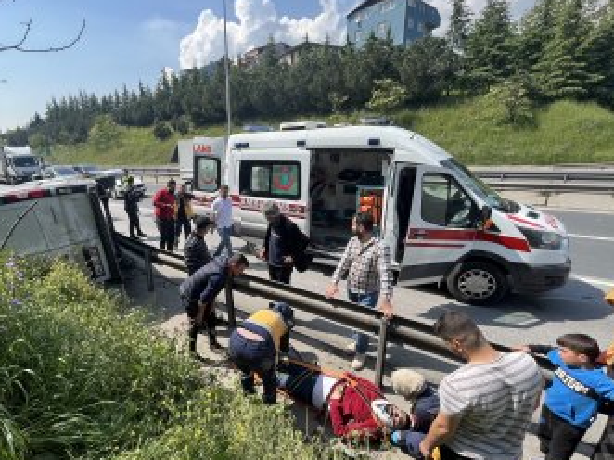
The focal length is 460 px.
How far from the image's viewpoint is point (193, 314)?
4410 millimetres

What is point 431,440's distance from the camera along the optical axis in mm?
2496

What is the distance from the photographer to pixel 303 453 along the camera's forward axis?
2589 mm

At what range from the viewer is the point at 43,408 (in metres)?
2.43

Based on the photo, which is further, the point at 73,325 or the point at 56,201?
the point at 56,201

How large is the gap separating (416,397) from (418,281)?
11.5ft

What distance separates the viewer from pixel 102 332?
3297 millimetres

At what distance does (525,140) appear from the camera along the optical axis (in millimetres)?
31903

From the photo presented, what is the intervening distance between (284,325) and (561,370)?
5.93 ft

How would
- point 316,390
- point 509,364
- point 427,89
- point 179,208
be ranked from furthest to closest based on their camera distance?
point 427,89 > point 179,208 > point 316,390 > point 509,364

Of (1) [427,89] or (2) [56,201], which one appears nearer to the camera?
(2) [56,201]

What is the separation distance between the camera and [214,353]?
483 cm

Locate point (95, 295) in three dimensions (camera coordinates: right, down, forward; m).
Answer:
(-2.35, 0.73, 4.88)

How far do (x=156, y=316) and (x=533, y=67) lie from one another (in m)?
37.8

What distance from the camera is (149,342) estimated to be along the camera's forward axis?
11.0 feet

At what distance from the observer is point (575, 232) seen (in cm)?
1108

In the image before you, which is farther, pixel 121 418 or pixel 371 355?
pixel 371 355

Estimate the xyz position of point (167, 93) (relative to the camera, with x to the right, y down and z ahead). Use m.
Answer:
(-19.67, -19.32, 63.96)

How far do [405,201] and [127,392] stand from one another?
192 inches

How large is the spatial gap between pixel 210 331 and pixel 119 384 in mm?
1928

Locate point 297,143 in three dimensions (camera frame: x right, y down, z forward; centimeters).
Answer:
(-17, -143, 780)

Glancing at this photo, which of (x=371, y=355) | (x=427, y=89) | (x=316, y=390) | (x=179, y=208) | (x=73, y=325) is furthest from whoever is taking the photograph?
(x=427, y=89)

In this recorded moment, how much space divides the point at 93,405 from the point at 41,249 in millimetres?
4137
